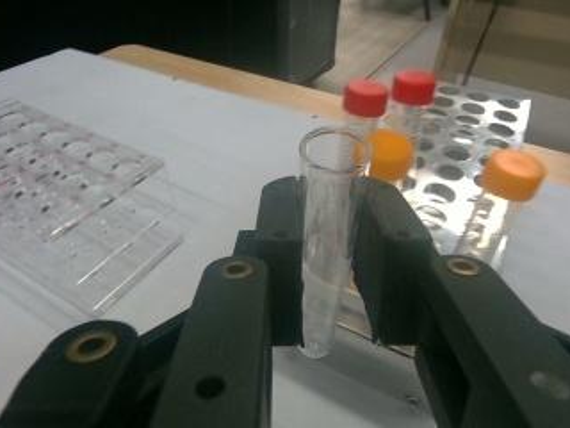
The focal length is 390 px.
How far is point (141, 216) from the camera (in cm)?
26.8
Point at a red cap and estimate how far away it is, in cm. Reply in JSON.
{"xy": [366, 93], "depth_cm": 17.7}
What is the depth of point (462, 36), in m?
1.335
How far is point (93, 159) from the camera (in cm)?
24.6
